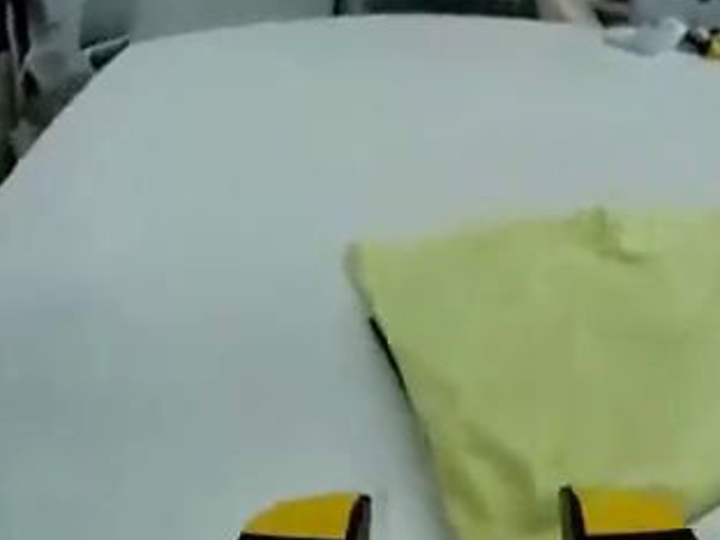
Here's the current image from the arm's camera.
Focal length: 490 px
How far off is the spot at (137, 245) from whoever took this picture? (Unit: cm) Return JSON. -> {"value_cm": 32.9}
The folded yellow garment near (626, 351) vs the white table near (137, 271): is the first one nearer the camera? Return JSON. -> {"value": true}
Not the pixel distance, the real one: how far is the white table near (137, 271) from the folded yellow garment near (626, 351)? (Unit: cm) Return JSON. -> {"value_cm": 30.4}
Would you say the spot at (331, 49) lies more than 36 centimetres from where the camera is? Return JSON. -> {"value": true}
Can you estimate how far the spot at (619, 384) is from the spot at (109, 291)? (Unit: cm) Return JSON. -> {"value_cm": 30.7}
